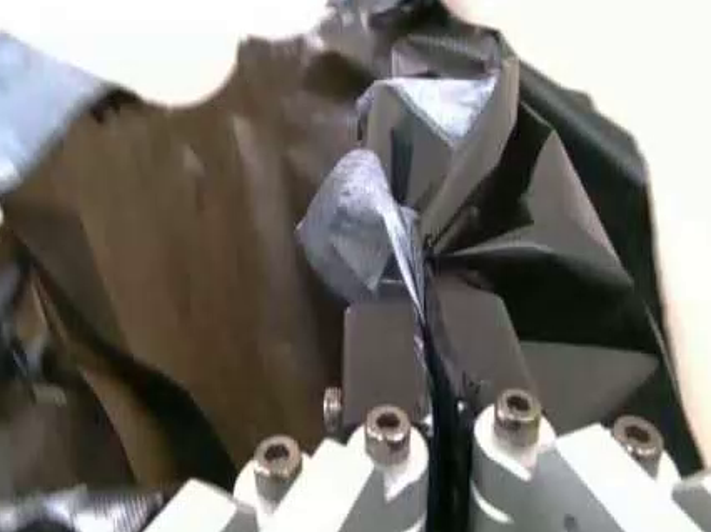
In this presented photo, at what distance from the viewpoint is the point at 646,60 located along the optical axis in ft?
1.22

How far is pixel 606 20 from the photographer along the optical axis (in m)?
0.37

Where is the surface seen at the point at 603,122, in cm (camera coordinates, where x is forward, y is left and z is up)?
(37.5, -17.2, 7.5)

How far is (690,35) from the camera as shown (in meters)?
0.36

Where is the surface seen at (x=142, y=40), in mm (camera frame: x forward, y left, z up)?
(469, 184, 146)

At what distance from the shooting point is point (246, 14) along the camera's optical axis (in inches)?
17.22

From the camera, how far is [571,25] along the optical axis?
1.237ft

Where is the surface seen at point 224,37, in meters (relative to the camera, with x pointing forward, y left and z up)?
(0.449, 0.108, 0.142)

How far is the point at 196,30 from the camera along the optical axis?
0.45 metres

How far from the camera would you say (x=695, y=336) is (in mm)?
432

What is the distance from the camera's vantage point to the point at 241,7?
1.431 feet

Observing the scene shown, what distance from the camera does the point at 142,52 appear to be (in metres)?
0.47
